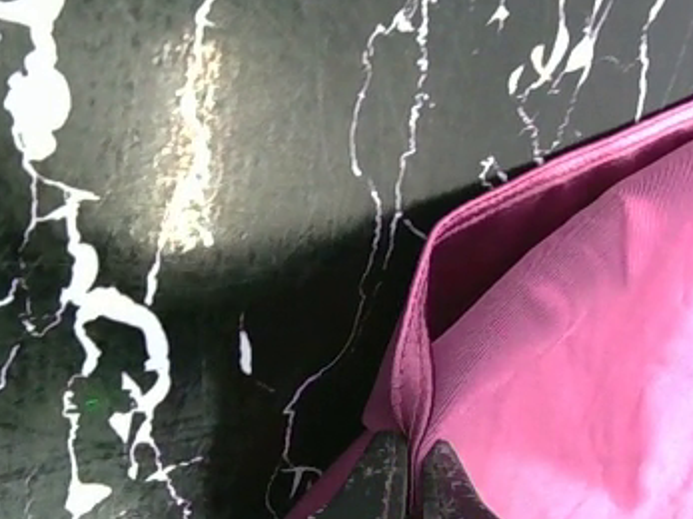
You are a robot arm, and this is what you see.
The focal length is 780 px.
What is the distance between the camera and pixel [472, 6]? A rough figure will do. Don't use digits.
Six inches.
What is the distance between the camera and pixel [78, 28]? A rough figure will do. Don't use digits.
Five inches.
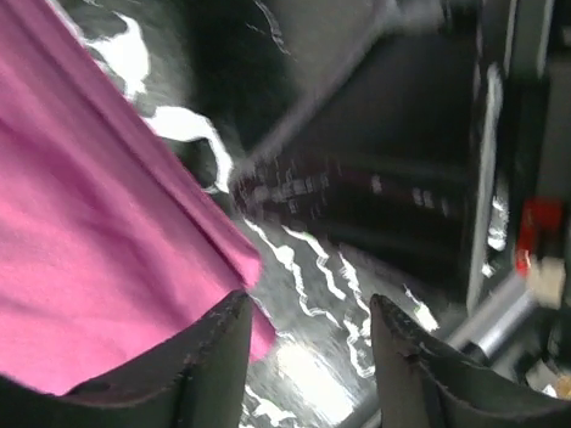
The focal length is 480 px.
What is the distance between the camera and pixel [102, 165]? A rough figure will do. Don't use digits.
Six inches.
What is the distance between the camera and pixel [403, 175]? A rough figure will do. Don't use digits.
Four inches.
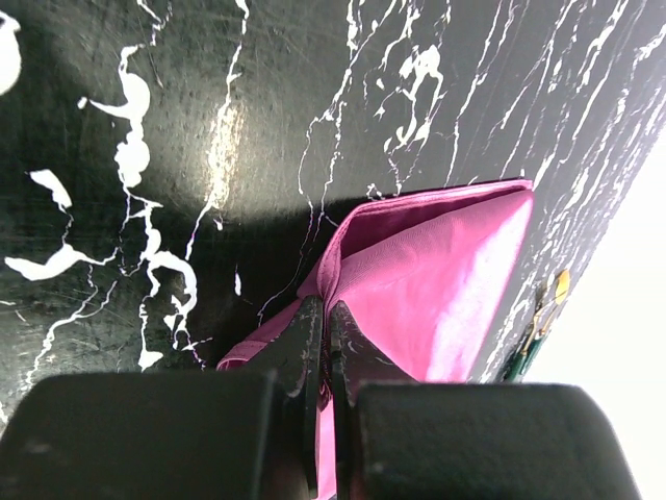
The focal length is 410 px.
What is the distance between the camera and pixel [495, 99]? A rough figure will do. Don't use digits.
Nine inches.
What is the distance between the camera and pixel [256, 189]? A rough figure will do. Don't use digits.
Five inches.
